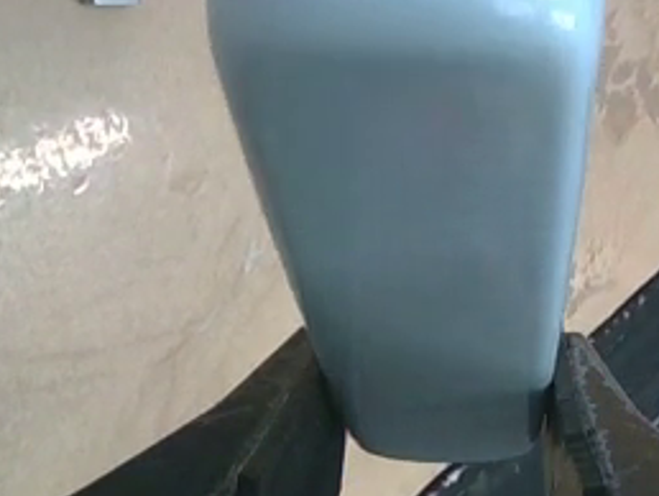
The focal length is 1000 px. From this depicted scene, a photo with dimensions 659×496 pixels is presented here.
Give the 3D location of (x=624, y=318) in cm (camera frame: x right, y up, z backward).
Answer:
(13.4, -3.2, -44.1)

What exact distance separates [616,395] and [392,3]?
2.49 inches

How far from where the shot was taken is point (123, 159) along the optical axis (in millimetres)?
261

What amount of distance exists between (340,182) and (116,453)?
212 mm

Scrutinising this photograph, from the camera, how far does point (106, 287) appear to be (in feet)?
0.862

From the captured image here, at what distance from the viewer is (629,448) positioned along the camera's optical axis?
3.64 inches

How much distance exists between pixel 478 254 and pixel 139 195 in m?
0.191

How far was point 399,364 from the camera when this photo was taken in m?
0.108

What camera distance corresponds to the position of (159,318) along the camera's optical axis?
275 mm

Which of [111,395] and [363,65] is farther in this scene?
[111,395]

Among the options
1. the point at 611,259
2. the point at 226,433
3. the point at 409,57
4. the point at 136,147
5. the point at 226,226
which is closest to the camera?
the point at 409,57

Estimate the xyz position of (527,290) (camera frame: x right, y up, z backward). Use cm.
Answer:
(1.8, -0.4, -9.1)

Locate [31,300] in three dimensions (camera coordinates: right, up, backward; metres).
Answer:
(-0.069, -0.012, -0.250)

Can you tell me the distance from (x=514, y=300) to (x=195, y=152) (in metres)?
0.192

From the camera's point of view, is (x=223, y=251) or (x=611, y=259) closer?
(x=223, y=251)

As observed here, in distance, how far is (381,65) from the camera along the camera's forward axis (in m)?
0.063

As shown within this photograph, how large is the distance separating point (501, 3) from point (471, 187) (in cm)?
1.9

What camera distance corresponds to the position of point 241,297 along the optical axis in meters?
0.293

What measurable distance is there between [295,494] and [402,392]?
0.070 ft

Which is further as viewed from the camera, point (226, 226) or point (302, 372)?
point (226, 226)

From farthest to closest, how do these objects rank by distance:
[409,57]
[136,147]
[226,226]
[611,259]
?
[611,259]
[226,226]
[136,147]
[409,57]

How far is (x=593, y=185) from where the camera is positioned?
1.352ft

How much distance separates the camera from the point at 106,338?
26.5 centimetres
